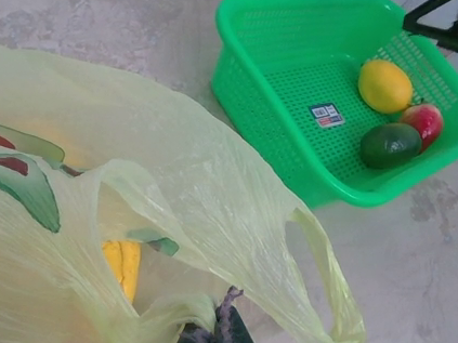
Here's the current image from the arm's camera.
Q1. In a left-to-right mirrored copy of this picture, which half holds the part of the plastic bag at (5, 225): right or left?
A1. Right.

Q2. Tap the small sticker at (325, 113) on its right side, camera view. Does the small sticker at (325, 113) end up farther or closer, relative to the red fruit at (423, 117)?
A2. Farther.

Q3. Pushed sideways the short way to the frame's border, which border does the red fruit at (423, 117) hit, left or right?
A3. Right.

